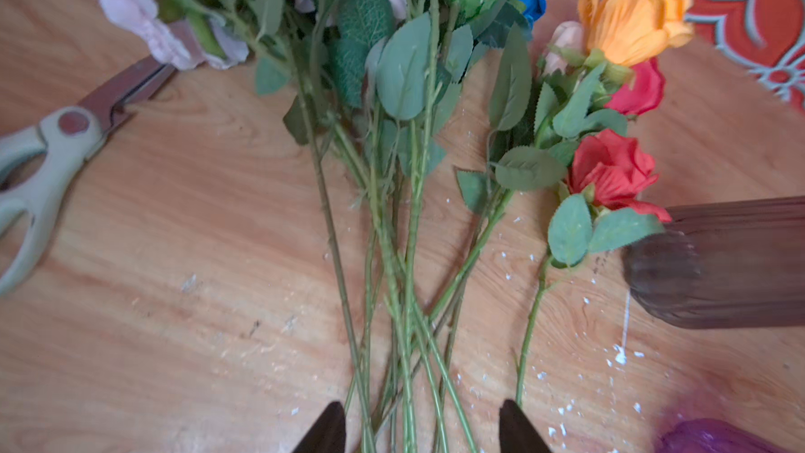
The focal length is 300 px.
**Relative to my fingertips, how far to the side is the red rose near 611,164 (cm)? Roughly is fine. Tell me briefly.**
Roughly 16 cm right.

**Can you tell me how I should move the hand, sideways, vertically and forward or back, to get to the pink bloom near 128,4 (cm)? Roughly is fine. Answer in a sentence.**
I'd say 16 cm left, 12 cm up and 15 cm forward.

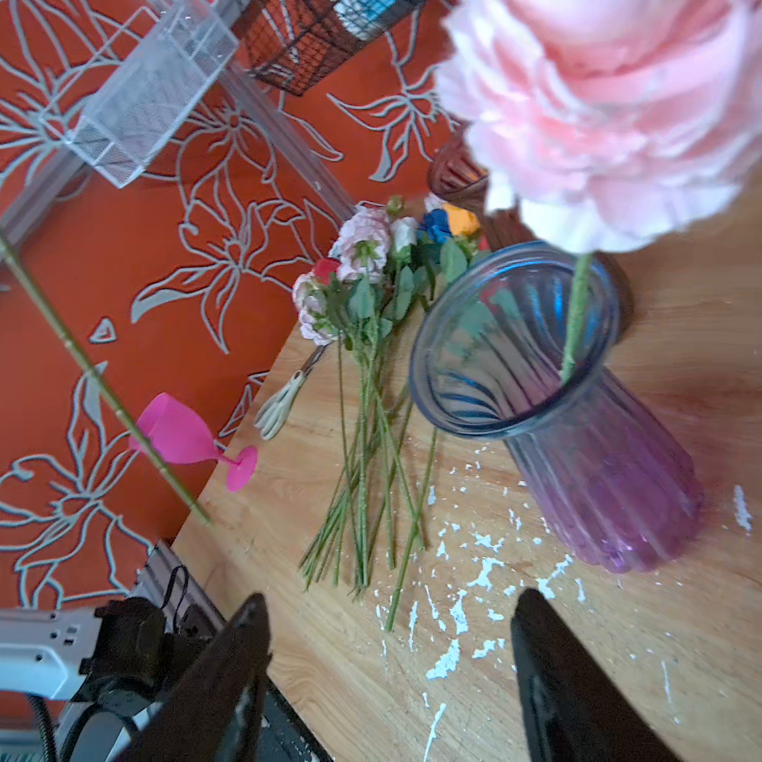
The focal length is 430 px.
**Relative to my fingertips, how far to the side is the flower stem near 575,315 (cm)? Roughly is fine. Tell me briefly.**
Roughly 8 cm right.

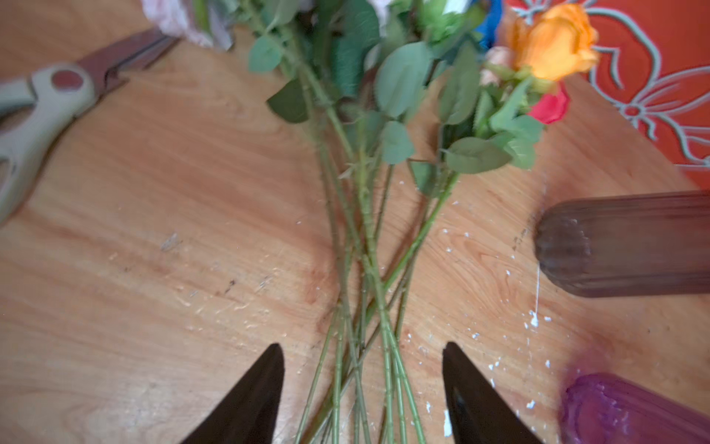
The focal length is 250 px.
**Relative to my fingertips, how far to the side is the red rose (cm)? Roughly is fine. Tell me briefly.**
Roughly 20 cm right.

